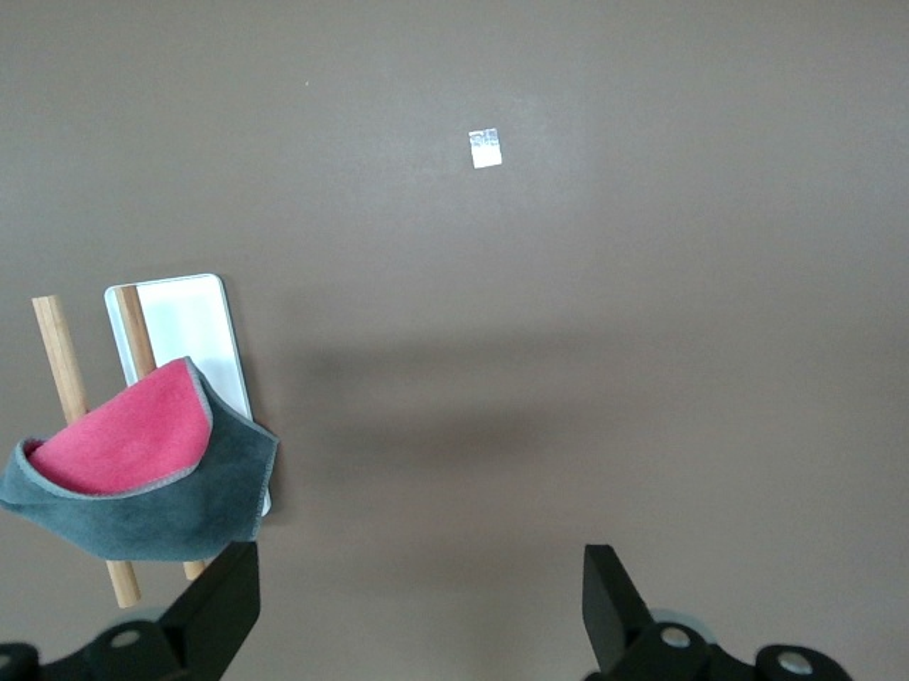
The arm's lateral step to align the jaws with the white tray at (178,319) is 24.9 cm to the left.
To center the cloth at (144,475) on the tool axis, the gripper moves 22.5 cm to the left and 5.5 cm down.
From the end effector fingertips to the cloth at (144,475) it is 33.2 cm.
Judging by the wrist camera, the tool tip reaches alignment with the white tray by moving up.
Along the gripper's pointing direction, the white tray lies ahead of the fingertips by 34.6 cm.
